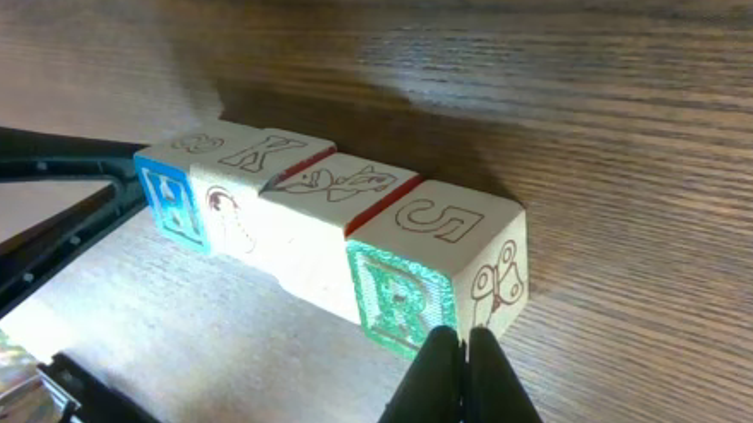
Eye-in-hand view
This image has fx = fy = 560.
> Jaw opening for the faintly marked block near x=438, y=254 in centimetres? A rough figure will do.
4 cm
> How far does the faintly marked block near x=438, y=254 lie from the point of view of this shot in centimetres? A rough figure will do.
11 cm
